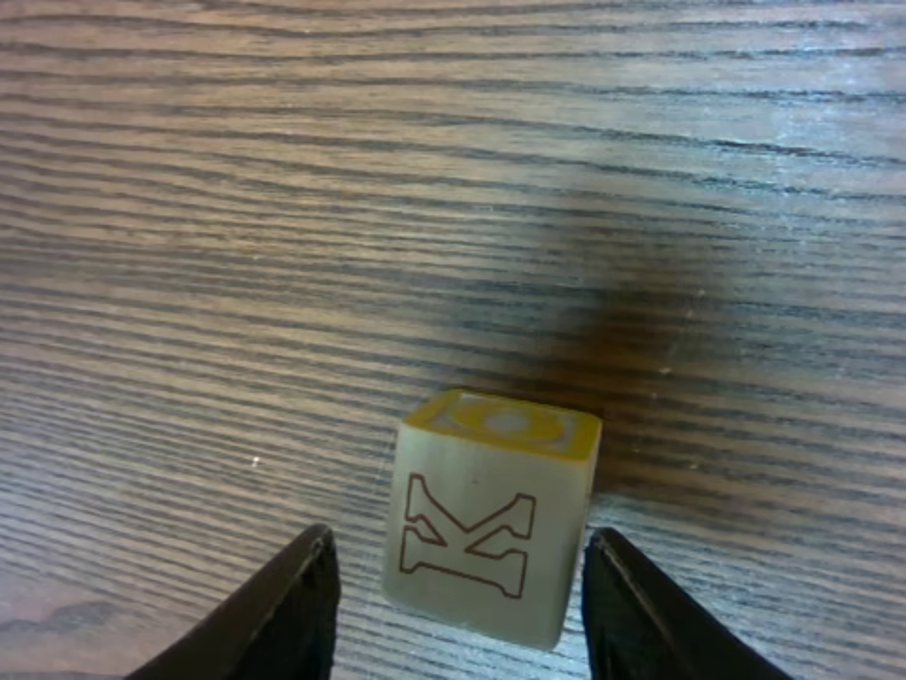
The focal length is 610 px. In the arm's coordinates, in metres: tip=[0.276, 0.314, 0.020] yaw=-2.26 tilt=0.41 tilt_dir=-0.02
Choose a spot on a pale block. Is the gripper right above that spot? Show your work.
Pale block: pixel (493, 452)
Going straight down, the gripper lands at: (455, 562)
Error right in the picture ≈ 0.006 m
Error up in the picture ≈ 0.018 m
Picture right, in the arm's axes = (cos(yaw), sin(yaw)) = (cos(-2.26), sin(-2.26)) = (-0.636, -0.772)
Picture up, in the arm's axes = (-sin(yaw), cos(yaw)) = (0.772, -0.636)
Move = error right × picture right + error up × picture up = 0.006 × (-0.636, -0.772) + 0.018 × (0.772, -0.636) = (0.010, -0.016) m
Goal = tip + move = (0.276, 0.314) + (0.010, -0.016) = (0.286, 0.298) m
Length of the move = √(0.010² + (-0.016)²) = 0.019 m
Lined up (within 0.02 m)? 0.019 < 0.02, so yes
